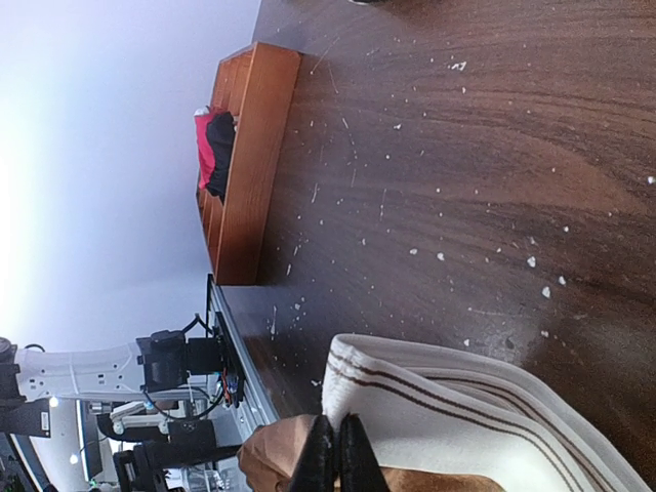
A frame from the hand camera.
<question>Work out how much farther the surface at (43,202) lies from the camera than the surface at (256,306) does. Tell me briefly.</question>
<answer>My estimate is 129 millimeters.</answer>
<question>Work out how much farther the surface at (125,54) lies from the camera than the surface at (612,190) does. Tell me briefly.</question>
<answer>My estimate is 428 millimeters.</answer>
<question>Work out how much farther the surface at (58,432) lies from the camera than the surface at (407,281) does. Tell me briefly.</question>
<answer>My estimate is 2686 millimeters.</answer>
<question>Distance of the surface at (368,153) from the lens? Tell me briefly.</question>
<answer>Somewhere near 206 millimeters.</answer>
<question>Please compute the straight-line distance between the surface at (43,202) and the surface at (612,190). Tell me briefly.</question>
<answer>That's roughly 813 millimeters.</answer>
